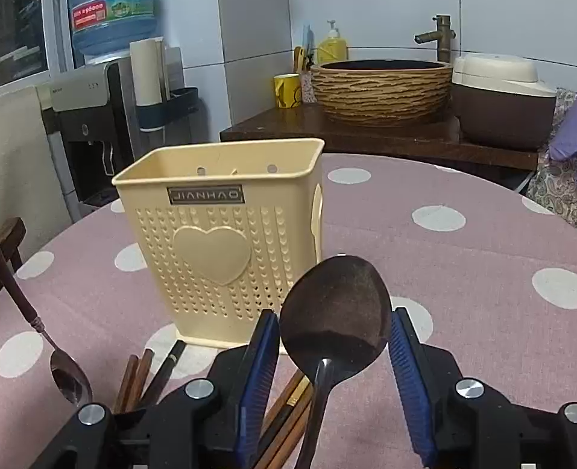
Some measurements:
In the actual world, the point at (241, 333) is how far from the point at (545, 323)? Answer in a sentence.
The Euclidean distance from the point at (241, 333) to the point at (545, 323) measures 267 millimetres.
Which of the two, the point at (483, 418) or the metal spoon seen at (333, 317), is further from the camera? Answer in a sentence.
When the point at (483, 418) and the metal spoon seen at (333, 317) are compared by camera distance, the farther is the metal spoon seen at (333, 317).
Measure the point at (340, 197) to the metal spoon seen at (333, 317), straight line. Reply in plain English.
Straight-line distance, the point at (340, 197) to the metal spoon seen at (333, 317): 430 millimetres.
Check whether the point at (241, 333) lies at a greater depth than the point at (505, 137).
no
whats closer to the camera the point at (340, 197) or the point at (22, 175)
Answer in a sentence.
In the depth comparison of the point at (340, 197) and the point at (22, 175), the closer one is the point at (340, 197).
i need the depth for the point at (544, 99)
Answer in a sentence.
Relative to the camera, the point at (544, 99) sits at a depth of 557 millimetres.
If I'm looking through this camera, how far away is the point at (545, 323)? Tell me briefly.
The camera depth at the point at (545, 323) is 265 millimetres.
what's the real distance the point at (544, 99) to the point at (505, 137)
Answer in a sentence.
Between the point at (544, 99) and the point at (505, 137), the distance is 118 millimetres.
